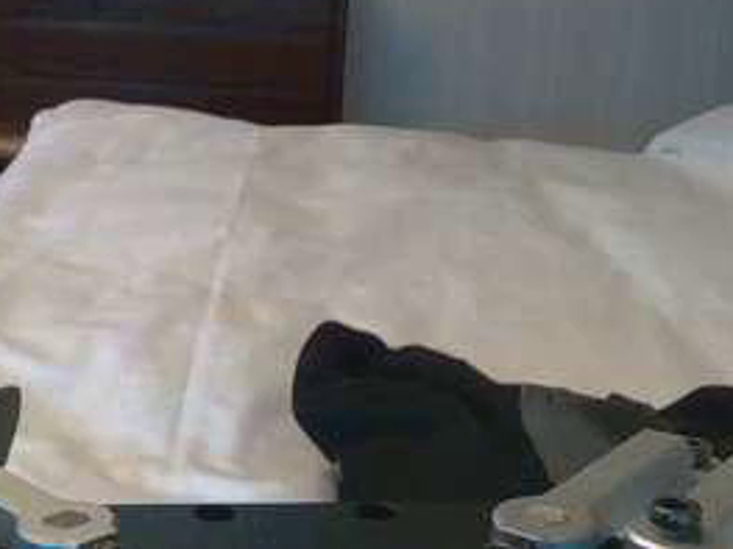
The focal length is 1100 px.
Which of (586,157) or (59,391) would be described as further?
(586,157)

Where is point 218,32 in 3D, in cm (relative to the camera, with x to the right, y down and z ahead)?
(-43.9, -72.2, 320.0)

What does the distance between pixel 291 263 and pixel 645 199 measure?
0.555 m

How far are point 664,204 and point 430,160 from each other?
1.051ft

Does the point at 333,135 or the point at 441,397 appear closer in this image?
the point at 441,397

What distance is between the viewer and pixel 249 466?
623 millimetres

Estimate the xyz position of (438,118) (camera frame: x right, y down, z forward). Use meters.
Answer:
(0.243, -0.542, 3.823)

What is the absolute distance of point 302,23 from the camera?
3.216 meters

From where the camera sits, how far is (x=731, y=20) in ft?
12.544

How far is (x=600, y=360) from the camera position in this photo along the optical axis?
86.3 cm

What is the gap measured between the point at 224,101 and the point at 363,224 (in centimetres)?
219.3

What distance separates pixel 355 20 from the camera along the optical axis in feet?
12.163

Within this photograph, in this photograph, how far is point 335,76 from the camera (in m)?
3.277

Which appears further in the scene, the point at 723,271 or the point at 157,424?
the point at 723,271

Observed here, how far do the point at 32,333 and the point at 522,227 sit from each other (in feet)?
1.938

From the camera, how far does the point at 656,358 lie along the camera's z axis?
882 millimetres

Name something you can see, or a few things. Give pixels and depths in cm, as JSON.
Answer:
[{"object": "clothes", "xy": [433, 408], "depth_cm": 59.5}]

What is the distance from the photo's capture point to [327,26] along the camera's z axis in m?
3.226
